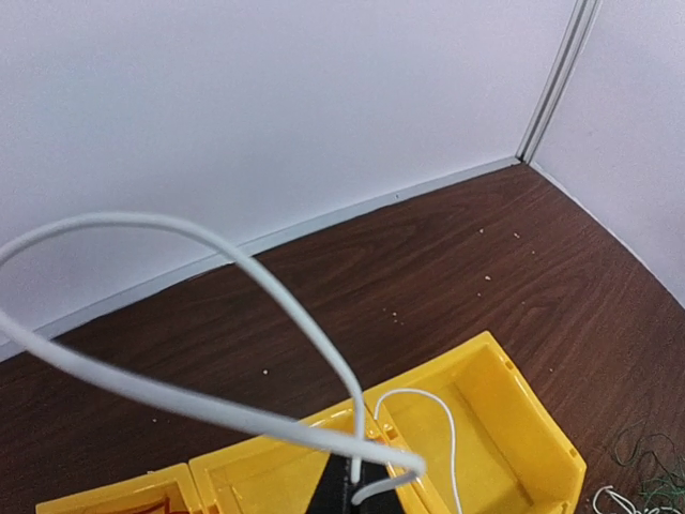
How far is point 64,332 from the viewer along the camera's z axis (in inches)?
11.72

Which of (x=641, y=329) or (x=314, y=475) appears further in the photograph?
(x=641, y=329)

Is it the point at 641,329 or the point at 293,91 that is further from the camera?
the point at 641,329

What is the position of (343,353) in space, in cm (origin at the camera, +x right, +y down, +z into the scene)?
(-0.8, 8.2, 33.5)

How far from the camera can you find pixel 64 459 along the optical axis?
21.7 cm

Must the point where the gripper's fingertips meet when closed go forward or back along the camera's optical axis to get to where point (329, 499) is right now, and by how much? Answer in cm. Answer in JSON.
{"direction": "back", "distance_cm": 3.0}

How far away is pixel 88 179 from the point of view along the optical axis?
25.2 centimetres

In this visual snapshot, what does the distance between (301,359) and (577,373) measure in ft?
1.01

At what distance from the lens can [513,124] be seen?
596mm

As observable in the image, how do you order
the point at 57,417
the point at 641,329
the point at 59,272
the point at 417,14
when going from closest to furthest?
the point at 57,417, the point at 59,272, the point at 417,14, the point at 641,329

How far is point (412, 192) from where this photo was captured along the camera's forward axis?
0.52m

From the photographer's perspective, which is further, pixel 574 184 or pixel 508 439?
pixel 574 184

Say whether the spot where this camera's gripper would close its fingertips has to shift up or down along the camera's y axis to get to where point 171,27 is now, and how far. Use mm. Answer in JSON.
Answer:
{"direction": "up", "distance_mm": 239}

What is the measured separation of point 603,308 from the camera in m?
0.41

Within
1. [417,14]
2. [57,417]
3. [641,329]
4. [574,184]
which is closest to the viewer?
[57,417]

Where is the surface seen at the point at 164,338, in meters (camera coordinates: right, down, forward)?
(-0.183, 0.070, 0.316)

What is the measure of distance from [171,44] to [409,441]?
381 millimetres

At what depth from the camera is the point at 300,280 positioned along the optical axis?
1.267ft

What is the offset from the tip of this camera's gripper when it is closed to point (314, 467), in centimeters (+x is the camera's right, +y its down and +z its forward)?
(-3.1, 10.8, 16.6)

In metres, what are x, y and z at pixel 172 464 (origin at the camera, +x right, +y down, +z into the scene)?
(-0.147, 0.162, 0.242)

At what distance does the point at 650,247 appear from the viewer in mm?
522

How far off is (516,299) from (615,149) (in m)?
0.40

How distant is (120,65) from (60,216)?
14.7cm

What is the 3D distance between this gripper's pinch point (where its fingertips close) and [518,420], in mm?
217

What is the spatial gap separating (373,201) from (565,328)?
30.5cm

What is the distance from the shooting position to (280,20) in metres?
0.26

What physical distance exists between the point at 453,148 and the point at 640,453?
0.51 meters
